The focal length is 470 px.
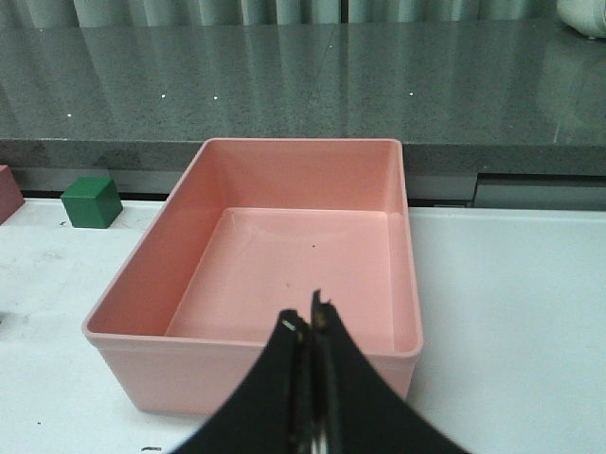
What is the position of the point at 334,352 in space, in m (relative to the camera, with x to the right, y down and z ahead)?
(0.007, 0.026, 0.090)

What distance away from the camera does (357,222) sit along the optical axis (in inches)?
23.07

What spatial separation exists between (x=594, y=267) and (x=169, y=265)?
1.465 ft

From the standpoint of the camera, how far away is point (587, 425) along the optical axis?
14.19 inches

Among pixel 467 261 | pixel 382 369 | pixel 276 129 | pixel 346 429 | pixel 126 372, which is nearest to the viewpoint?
pixel 346 429

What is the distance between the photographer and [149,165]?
0.62 m

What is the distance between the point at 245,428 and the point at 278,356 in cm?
2.2

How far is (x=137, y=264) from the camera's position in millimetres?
403

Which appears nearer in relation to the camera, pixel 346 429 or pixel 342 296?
pixel 346 429

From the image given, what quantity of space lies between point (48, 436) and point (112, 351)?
113mm

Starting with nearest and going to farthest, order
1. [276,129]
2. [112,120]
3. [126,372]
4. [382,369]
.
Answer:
1. [382,369]
2. [126,372]
3. [276,129]
4. [112,120]

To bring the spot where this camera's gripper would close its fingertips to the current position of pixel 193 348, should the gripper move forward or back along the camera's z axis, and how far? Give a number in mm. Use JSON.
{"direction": "forward", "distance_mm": 205}

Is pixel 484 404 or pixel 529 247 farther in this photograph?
pixel 529 247

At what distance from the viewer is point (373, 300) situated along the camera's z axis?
1.565 feet

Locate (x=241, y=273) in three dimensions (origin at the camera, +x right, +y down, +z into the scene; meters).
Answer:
(-0.064, 0.064, 0.517)

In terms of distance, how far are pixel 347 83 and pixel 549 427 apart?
0.55 m

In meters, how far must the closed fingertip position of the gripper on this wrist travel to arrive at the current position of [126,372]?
0.28

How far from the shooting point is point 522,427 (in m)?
0.36

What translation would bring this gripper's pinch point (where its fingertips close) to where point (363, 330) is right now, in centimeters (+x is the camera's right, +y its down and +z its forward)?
(5.7, 7.7, 32.9)

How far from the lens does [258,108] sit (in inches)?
26.81

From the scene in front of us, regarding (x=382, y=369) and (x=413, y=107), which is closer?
(x=382, y=369)

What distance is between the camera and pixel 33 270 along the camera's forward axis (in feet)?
1.80

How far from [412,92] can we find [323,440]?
2.222 feet

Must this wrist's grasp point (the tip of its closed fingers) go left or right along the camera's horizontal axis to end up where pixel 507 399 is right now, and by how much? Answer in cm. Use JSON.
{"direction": "right", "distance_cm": 16.6}

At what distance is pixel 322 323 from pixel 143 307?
0.34 metres

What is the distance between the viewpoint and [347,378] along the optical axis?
0.264 ft

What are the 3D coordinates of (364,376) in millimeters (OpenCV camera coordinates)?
(11, 28, 81)
